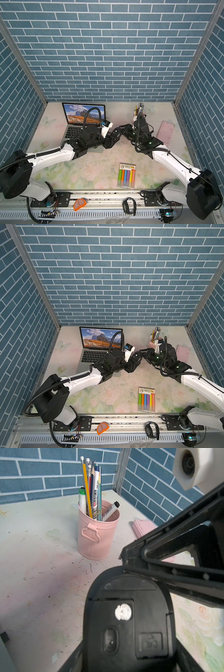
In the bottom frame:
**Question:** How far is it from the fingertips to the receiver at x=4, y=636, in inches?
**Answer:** 9.0 in.

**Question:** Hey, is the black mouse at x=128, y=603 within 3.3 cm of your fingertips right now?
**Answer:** No.

